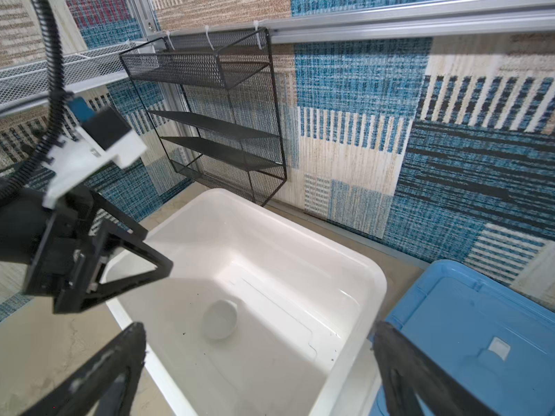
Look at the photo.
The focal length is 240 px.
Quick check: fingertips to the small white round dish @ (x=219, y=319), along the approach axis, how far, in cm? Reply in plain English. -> Projected onto the approach axis, the distance from the fingertips to the small white round dish @ (x=219, y=319) comes to 23.6 centimetres.
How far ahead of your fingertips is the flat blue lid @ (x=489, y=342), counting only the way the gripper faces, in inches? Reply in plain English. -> The fingertips would come level with the flat blue lid @ (x=489, y=342) after a forward move of 6.2 inches.
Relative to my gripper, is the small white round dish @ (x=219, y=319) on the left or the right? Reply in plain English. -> Measured against the claw, the small white round dish @ (x=219, y=319) lies left.
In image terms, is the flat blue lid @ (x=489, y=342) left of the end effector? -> No.
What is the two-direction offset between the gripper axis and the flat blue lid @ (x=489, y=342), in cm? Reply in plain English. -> To center the flat blue lid @ (x=489, y=342) on the tool axis, the gripper moves 34.1 centimetres to the right and 23.6 centimetres down.
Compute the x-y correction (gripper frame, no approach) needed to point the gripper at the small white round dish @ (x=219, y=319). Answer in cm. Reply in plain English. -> The in-plane displacement from the gripper axis to the small white round dish @ (x=219, y=319) amounts to 7.1 centimetres to the left and 28.3 centimetres down.
